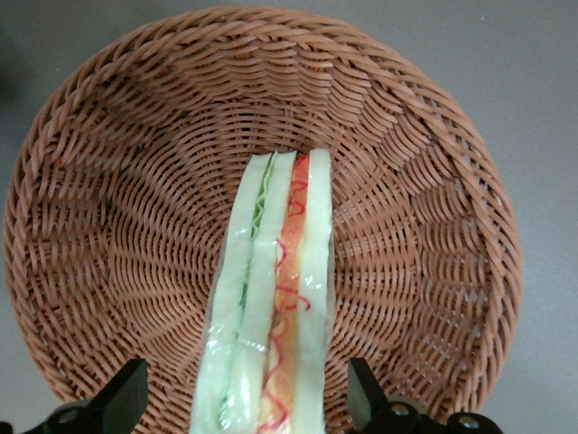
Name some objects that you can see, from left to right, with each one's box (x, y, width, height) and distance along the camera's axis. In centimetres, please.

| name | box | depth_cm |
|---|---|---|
| brown wicker basket | [4, 7, 517, 426] | 23.6 |
| wrapped sandwich | [190, 149, 144, 285] | 14.6 |

